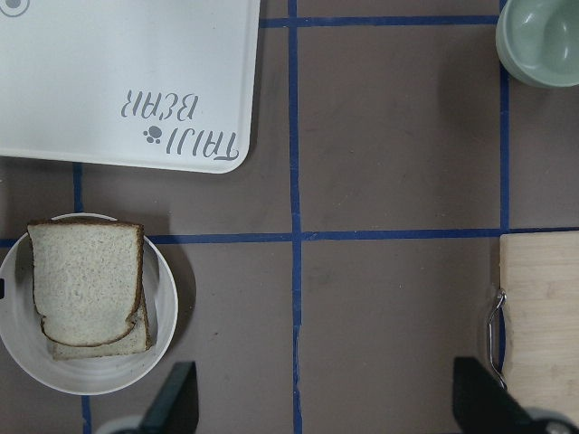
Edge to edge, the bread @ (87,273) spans 4.2 in.
